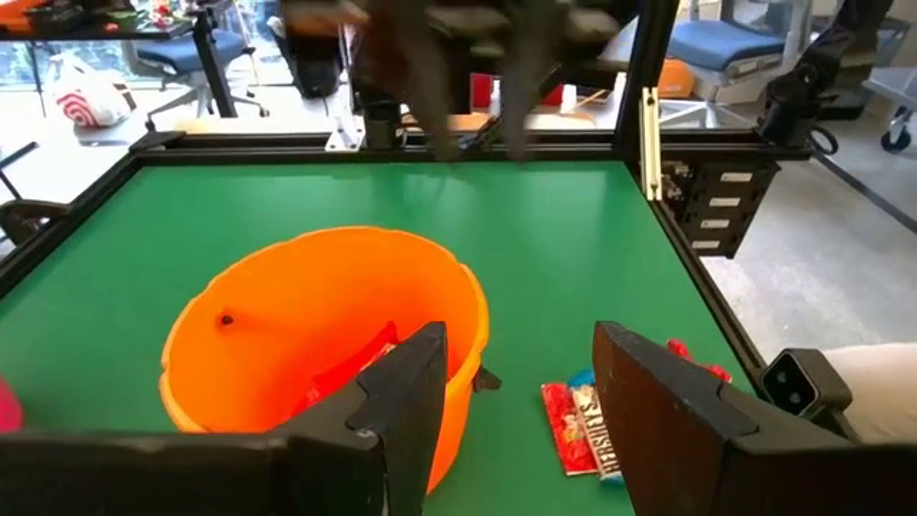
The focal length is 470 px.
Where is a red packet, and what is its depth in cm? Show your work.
Pixel: (578, 460)
Endpoints: (551, 383), (581, 473)
Size in the image = √((581 − 551)² + (473 − 383)²) = 95 px
Actual size ≈ 7.2 cm
Distance from the camera = focal length × actual size ÷ size in the image = 470 × 7.2 ÷ 95 = 35.6 cm
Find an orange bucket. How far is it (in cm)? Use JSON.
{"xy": [310, 295], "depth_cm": 33.7}
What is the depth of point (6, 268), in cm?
48.2
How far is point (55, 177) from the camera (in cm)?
230.2
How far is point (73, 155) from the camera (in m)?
2.48
